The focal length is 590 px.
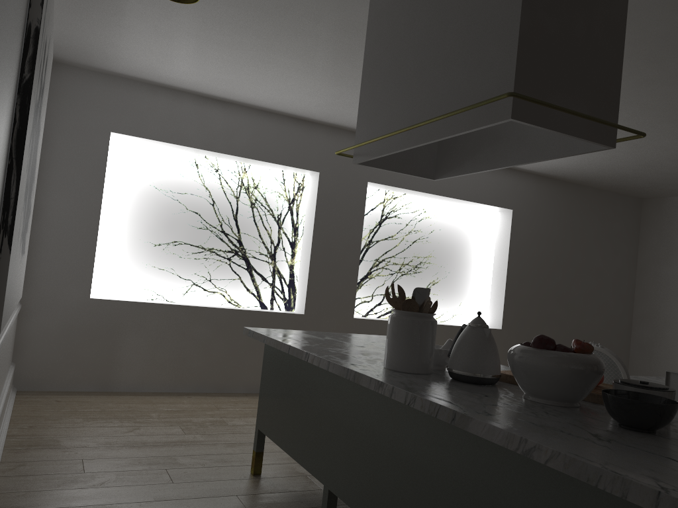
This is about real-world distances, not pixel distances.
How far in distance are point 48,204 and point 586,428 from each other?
3987 mm

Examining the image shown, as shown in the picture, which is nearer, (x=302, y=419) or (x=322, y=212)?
(x=302, y=419)

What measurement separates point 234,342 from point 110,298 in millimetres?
1025

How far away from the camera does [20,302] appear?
4.11 m

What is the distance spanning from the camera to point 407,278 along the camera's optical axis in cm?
609

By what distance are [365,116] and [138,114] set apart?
9.24 feet

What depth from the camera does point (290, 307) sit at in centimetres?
551

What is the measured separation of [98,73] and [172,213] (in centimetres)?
125

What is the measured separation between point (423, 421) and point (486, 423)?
0.39m

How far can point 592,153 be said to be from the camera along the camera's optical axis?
206 inches

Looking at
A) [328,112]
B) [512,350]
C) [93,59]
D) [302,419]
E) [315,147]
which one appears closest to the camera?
[512,350]

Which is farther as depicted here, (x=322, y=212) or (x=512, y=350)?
(x=322, y=212)

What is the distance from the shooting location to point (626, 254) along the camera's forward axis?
6.96m

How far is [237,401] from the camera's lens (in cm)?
455

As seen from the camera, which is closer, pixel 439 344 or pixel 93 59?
pixel 93 59

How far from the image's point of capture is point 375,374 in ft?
6.26

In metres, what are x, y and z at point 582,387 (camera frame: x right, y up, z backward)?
(0.68, -0.37, -1.64)

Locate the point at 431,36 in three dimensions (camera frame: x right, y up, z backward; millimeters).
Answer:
(304, 717, -1935)

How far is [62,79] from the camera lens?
428 centimetres

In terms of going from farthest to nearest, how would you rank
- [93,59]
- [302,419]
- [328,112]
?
1. [328,112]
2. [93,59]
3. [302,419]

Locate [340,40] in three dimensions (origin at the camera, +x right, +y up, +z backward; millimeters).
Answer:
(9, 1217, -3347)

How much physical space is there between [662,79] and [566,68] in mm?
2225

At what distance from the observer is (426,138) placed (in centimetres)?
189
